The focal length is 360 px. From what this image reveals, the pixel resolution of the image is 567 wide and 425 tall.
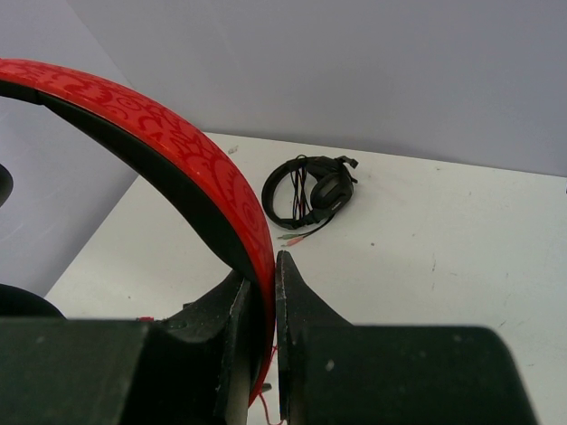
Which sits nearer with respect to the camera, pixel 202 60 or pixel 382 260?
pixel 382 260

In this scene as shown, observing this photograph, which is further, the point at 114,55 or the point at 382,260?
the point at 114,55

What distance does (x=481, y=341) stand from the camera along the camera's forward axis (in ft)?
0.111

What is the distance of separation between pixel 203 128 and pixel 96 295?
0.527m

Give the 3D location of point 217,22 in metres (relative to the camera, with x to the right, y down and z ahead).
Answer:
(-0.128, -0.369, 0.689)

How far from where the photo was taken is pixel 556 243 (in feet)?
1.796

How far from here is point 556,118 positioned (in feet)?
1.764

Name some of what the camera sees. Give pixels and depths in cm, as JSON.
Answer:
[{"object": "headband", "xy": [189, 164], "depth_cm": 9.5}]

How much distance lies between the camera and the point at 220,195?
98 mm

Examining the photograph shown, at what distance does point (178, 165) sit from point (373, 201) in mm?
647

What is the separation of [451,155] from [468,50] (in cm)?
22.5

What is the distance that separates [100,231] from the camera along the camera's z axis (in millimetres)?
933

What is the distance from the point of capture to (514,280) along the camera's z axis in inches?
21.16

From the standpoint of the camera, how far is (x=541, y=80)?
0.504 m

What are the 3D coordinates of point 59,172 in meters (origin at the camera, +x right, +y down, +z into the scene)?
(-0.550, -0.099, 0.864)

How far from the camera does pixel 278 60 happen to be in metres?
0.699

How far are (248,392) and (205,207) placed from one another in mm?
66
